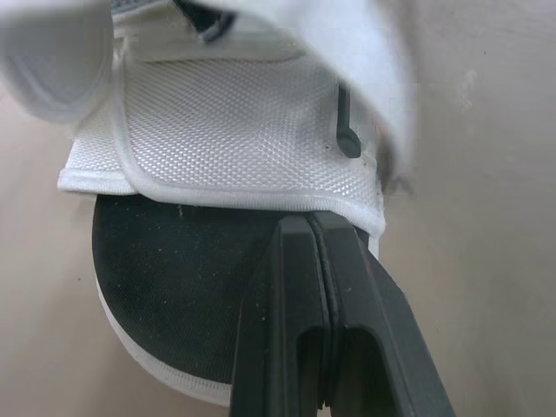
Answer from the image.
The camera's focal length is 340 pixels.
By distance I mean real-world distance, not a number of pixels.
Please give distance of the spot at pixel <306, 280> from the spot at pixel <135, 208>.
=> 7.2 centimetres.
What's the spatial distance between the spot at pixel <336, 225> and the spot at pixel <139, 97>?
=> 7.9 centimetres.
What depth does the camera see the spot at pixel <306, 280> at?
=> 6.2 centimetres.
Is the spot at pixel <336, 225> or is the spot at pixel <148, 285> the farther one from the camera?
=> The spot at pixel <148, 285>.
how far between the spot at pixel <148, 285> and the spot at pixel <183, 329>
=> 1.7 centimetres.
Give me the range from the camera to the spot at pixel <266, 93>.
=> 10.4 centimetres.
